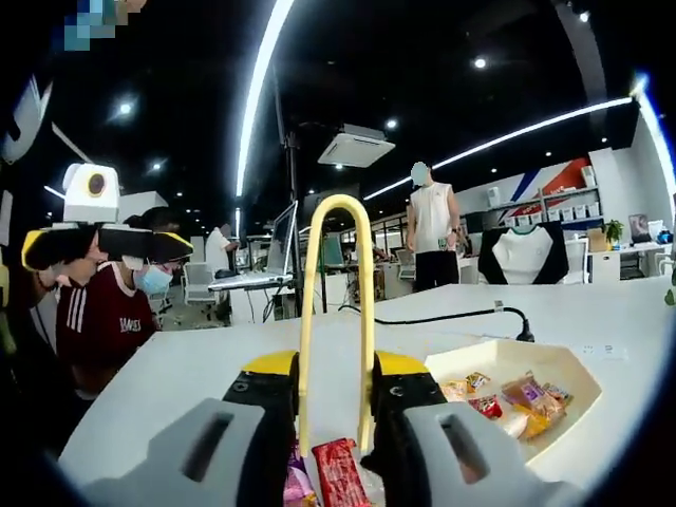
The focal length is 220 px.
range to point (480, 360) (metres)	0.22
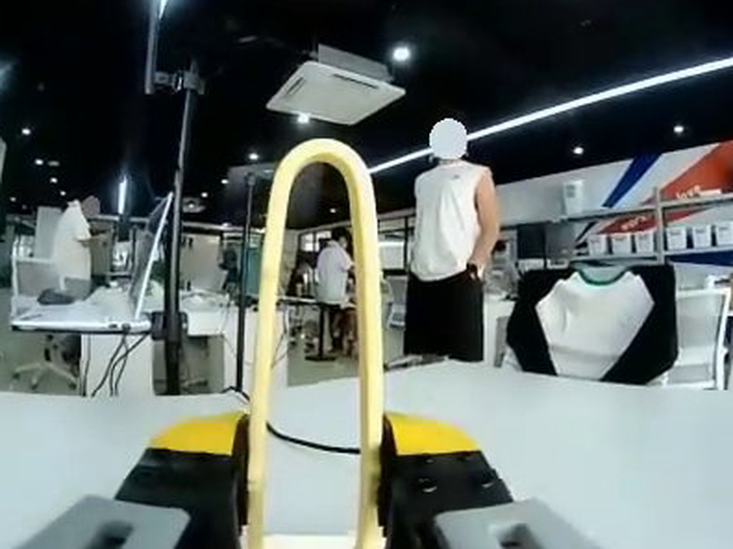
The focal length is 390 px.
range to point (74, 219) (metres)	2.48
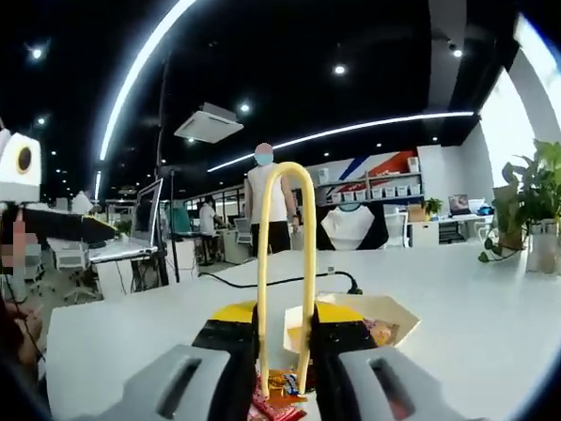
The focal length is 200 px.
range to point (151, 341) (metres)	0.23
